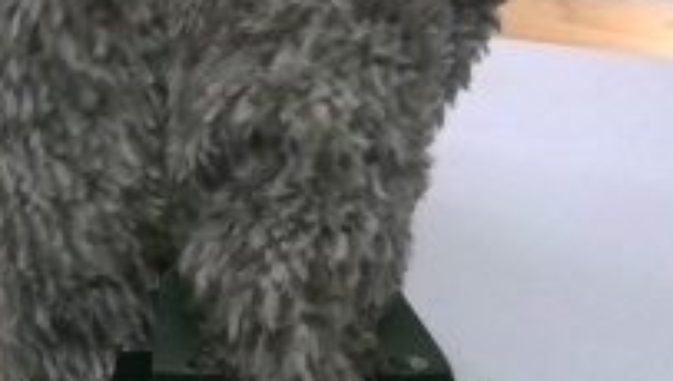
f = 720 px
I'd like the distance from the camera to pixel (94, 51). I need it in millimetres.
Roughly 92 millimetres from the viewpoint.
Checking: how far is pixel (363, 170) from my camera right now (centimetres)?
Pixel (363, 170) sits about 8.6 centimetres away.
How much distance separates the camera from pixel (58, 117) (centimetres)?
The depth is 9.1 centimetres.
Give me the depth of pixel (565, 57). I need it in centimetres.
About 34.1 centimetres from the camera.
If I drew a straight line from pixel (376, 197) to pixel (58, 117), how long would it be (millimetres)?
I get 42 millimetres.
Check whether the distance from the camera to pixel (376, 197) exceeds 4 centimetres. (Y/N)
Y
